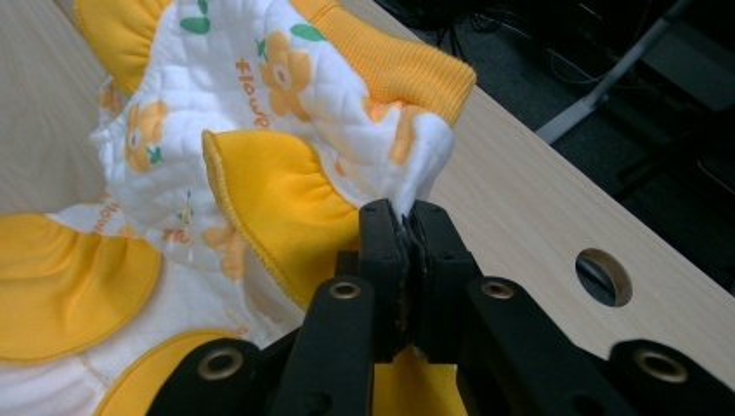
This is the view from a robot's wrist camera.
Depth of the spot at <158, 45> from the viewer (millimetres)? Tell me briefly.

Estimated at 134 mm.

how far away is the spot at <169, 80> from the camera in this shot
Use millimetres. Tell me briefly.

Looks like 137 mm.

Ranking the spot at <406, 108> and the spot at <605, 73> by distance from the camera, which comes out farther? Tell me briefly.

The more distant is the spot at <605, 73>.

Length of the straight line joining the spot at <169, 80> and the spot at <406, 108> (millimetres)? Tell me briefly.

About 91 mm apart.

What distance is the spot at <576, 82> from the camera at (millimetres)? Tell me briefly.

Estimated at 1567 mm.

